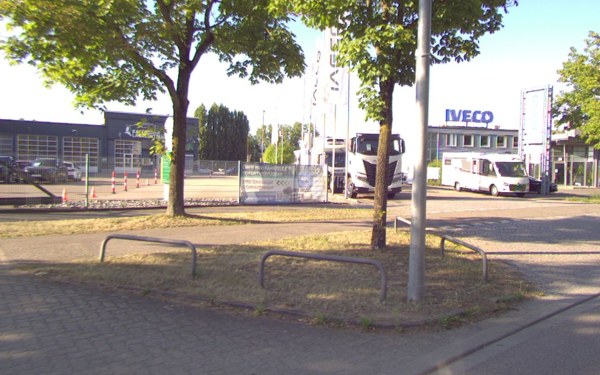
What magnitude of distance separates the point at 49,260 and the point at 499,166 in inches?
1064

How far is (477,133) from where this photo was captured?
45.4 meters

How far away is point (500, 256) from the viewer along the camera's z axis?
7.86 metres

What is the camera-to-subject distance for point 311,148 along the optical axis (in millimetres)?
27711

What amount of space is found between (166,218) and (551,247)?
8524mm

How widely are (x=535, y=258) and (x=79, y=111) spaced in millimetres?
9780

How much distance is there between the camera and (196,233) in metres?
9.01

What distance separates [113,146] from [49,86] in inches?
2037

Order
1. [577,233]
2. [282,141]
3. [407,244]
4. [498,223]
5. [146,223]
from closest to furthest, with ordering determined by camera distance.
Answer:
[407,244] → [146,223] → [577,233] → [498,223] → [282,141]

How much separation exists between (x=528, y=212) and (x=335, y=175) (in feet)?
39.2

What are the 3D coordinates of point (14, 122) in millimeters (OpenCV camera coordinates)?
(-35220, -7754, 53326)

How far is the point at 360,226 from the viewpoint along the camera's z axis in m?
10.6

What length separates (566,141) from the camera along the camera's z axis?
4398 centimetres

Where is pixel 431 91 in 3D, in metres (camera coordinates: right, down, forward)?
(1.48, -1.04, 4.91)

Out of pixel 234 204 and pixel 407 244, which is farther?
pixel 234 204

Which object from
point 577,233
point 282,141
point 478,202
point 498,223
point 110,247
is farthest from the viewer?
point 282,141

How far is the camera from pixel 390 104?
25.4 ft

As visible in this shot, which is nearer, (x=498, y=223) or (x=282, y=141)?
(x=498, y=223)

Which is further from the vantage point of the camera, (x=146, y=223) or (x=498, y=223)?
(x=498, y=223)

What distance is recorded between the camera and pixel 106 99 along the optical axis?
1036 cm

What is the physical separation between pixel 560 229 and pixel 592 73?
21.1 metres

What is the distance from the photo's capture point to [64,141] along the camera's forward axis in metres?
56.1

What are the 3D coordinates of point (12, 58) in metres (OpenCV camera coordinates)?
(-5.72, -2.48, 8.60)
